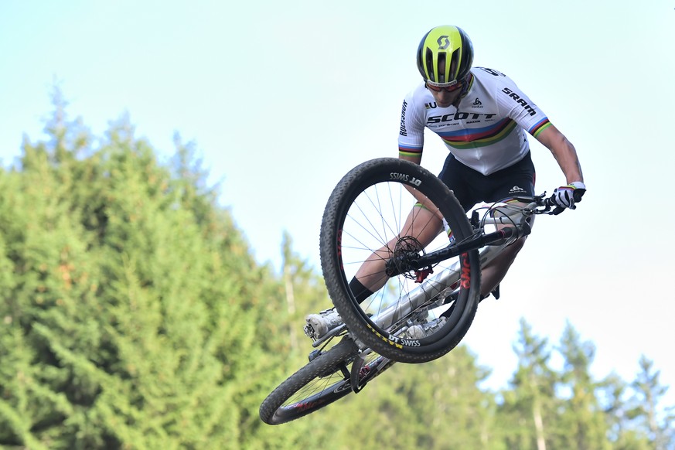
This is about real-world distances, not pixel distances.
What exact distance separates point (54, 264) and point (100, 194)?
14.3 meters

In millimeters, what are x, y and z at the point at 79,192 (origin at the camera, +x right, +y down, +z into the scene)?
(-11674, -1451, 74500)

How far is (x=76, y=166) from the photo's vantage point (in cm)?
7706

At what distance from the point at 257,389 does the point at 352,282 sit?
174 ft

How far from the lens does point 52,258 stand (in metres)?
60.5

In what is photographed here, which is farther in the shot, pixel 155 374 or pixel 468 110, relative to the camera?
pixel 155 374

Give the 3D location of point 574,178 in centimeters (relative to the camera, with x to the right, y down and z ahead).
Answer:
(169, -33, 1176)

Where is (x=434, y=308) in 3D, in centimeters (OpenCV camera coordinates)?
(72, 62, 1230)

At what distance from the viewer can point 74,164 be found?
7719cm

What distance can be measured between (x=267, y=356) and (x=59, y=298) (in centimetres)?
1116

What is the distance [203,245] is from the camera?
75375 millimetres

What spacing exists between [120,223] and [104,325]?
24.5 ft

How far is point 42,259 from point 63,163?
16.4 meters

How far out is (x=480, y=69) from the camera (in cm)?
1262

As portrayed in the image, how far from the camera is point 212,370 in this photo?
5975 centimetres

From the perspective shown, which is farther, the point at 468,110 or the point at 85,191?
the point at 85,191

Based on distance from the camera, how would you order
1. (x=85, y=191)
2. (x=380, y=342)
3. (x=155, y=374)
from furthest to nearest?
(x=85, y=191), (x=155, y=374), (x=380, y=342)

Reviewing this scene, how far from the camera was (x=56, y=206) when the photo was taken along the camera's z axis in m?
67.2

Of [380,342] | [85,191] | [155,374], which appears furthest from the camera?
[85,191]

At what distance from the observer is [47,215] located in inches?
2576

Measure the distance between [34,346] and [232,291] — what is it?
38.5ft

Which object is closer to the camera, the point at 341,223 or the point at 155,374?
the point at 341,223

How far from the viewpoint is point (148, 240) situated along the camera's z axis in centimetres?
6266
